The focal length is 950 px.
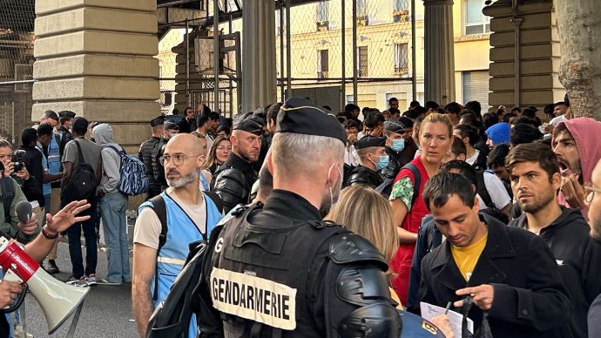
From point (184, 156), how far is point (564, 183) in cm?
178

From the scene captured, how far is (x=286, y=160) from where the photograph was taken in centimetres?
278

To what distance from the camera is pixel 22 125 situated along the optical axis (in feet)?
55.2

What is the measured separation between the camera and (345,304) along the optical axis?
2.46 m

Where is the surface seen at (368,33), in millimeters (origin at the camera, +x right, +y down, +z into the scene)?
(2968, -5988, 42970)

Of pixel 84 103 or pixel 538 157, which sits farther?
pixel 84 103

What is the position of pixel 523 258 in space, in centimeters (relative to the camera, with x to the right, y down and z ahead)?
(87, 35, 376)

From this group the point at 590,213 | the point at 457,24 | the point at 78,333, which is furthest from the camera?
the point at 457,24

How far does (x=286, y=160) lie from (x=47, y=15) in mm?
15291

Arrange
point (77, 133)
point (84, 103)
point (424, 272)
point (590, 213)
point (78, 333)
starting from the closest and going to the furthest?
point (590, 213), point (424, 272), point (78, 333), point (77, 133), point (84, 103)

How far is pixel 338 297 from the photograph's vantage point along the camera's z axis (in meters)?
2.47

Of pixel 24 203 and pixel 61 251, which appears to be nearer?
pixel 24 203

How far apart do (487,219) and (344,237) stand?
57.5 inches

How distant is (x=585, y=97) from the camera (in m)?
6.41

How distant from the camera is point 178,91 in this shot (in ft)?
73.0

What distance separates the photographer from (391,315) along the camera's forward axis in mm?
2452

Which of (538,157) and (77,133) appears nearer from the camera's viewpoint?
(538,157)

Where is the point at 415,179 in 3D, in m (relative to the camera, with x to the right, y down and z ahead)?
(0.69, 0.06, 5.81)

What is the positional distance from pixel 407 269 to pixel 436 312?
153 centimetres

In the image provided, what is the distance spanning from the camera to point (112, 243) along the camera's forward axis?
416 inches

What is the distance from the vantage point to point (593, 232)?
2.39 meters

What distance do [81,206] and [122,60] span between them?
41.6 feet

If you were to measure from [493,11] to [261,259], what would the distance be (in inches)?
902
